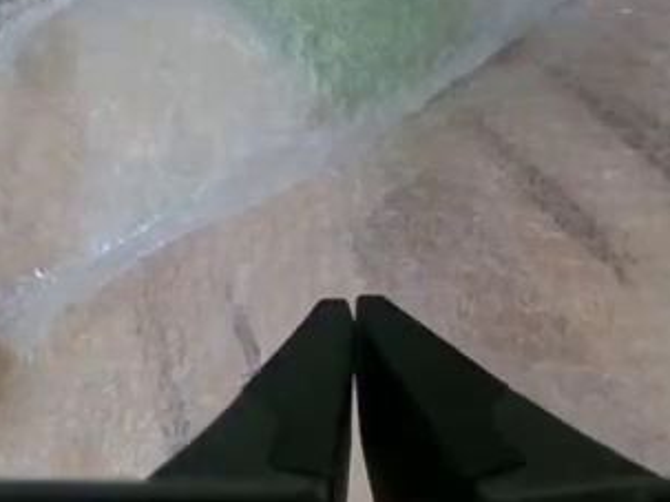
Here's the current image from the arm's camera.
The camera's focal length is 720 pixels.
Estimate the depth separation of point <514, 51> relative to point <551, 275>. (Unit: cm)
My estimate is 5.7cm.
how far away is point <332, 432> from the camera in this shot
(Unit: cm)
Its depth is about 6.5cm.
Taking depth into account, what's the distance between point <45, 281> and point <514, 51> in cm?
Roughly 22.6cm.
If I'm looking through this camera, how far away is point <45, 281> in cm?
32.3cm, roughly.
